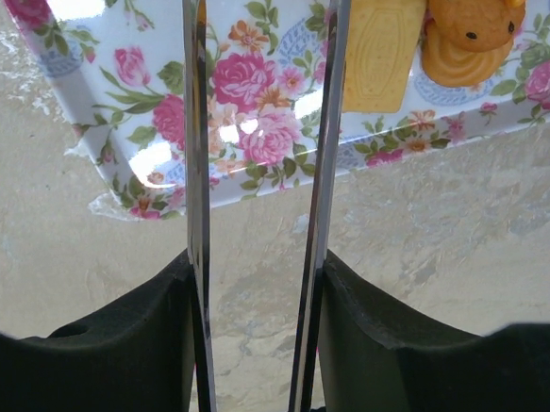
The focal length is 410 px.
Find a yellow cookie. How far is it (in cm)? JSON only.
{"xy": [388, 9], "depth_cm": 17.6}
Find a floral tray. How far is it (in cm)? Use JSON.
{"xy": [99, 24], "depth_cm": 18.7}
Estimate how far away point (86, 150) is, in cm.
20.4
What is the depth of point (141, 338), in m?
0.072
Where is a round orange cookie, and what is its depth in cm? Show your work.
Location: (458, 67)
Endpoints: (422, 50), (497, 67)
Size in the image = sqrt((497 - 422)^2 + (67 - 50)^2) = 77 px
Actual size: about 3.6 cm
Distance from the camera = focal length * actual size / size in the image = 410 * 3.6 / 77 = 19.2 cm
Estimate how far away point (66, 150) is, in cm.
22.4
